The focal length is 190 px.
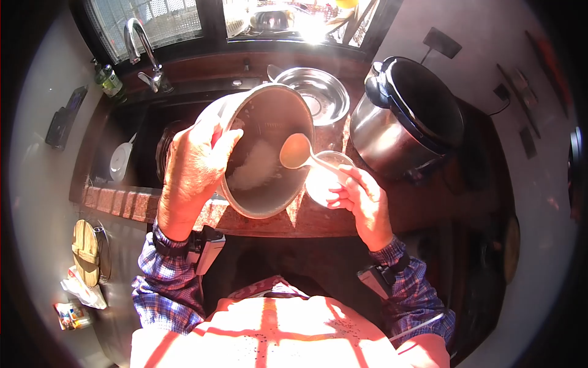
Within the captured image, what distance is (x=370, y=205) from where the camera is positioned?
0.275 m

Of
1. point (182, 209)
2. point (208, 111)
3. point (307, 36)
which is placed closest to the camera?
point (182, 209)

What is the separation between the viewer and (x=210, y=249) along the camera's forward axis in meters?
0.204

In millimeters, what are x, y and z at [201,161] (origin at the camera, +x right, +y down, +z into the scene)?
(-97, -15, 175)

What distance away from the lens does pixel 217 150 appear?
0.202 m

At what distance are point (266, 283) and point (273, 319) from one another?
0.242 metres

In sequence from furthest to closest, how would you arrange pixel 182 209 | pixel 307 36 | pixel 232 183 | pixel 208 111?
pixel 307 36 > pixel 232 183 > pixel 208 111 > pixel 182 209

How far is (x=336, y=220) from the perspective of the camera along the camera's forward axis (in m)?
0.477

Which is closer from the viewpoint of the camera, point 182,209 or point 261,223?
point 182,209

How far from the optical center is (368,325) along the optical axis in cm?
22.2

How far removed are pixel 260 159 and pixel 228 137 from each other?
0.240 metres

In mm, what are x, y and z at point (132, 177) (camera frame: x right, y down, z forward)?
(-583, 4, 475)

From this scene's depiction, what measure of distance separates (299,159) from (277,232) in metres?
0.183

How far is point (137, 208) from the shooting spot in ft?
1.339

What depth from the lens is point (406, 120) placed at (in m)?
0.291

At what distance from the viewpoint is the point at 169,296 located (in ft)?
0.601

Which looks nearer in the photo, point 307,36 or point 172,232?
point 172,232

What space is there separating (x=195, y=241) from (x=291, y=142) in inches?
10.68

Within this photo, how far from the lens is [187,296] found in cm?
20.1

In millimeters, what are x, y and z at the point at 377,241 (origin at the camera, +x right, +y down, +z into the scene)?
(124, 101, 259)

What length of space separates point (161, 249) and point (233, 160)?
289 millimetres

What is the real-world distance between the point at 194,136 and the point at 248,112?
0.907ft
